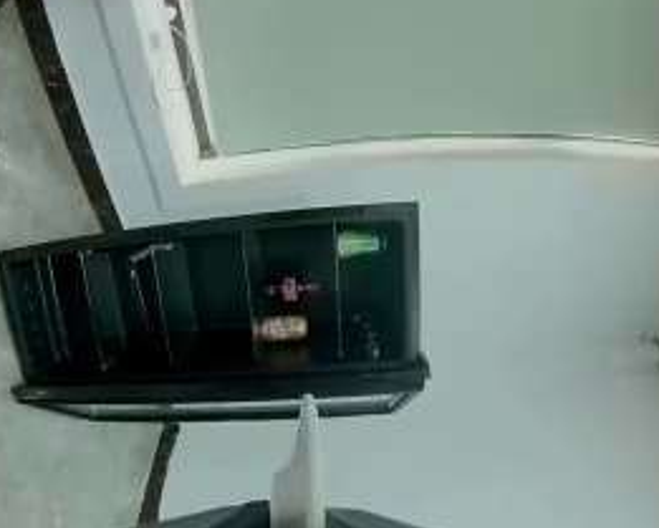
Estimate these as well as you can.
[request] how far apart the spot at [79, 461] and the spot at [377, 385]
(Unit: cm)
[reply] 100.8 centimeters.
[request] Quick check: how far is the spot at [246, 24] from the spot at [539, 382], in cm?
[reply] 192.4 centimeters.
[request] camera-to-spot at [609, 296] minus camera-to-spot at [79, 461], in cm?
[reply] 65.6 centimeters.
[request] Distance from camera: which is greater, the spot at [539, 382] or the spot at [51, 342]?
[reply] The spot at [539, 382].
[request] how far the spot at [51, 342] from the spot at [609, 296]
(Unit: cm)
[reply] 222.3 centimeters.
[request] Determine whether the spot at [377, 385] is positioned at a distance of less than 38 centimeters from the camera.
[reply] No.
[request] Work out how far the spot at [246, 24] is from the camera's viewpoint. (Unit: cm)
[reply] 115.4 centimeters.
